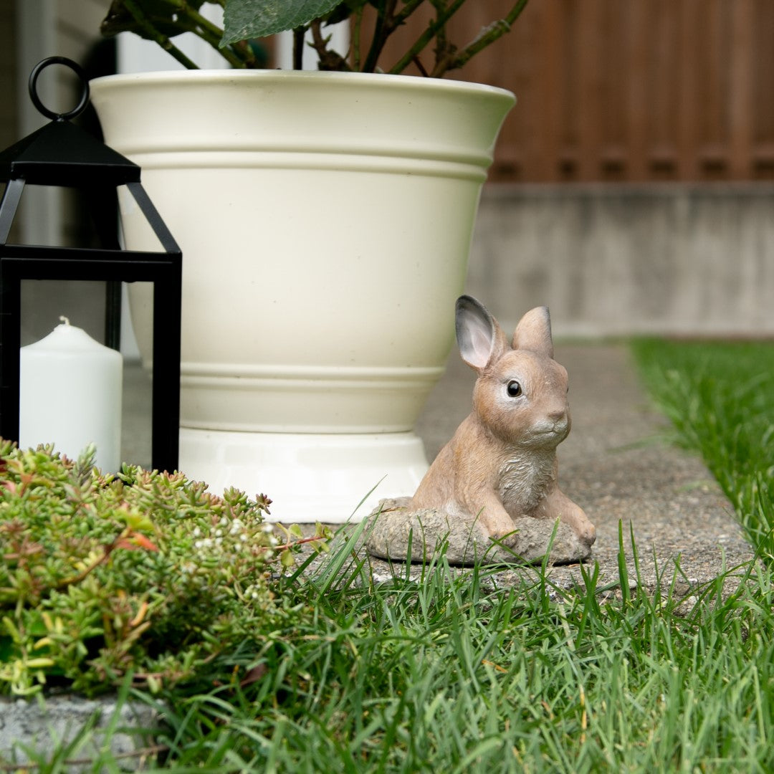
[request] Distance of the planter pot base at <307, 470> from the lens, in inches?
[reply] 53.7
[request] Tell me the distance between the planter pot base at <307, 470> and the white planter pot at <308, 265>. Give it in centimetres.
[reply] 16.8
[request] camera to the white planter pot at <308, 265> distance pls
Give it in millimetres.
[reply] 1337
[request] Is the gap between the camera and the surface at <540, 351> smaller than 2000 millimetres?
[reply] Yes.
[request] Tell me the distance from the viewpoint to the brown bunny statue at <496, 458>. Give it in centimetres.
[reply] 121.6
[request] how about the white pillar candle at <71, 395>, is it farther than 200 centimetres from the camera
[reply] No.
